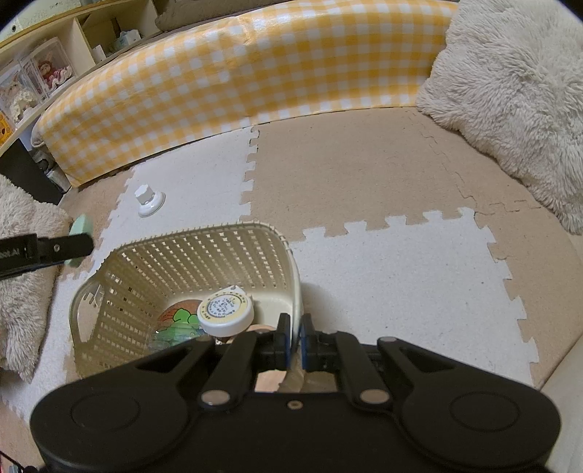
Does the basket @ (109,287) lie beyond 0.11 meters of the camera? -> Yes
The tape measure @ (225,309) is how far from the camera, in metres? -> 0.235
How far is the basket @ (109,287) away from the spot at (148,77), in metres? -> 0.383
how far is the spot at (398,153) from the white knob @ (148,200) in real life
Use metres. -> 0.399
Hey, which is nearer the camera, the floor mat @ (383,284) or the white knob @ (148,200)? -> floor mat
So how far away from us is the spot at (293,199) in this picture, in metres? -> 0.346
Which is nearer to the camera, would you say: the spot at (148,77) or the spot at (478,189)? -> spot at (478,189)
